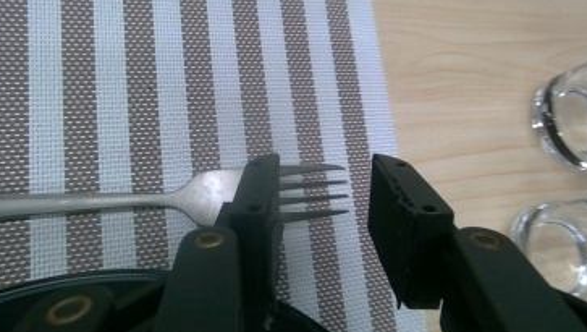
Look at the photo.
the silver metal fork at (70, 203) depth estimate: 5.0 in.
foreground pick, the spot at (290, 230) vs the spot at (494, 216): The spot at (290, 230).
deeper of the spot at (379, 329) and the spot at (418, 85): The spot at (418, 85).
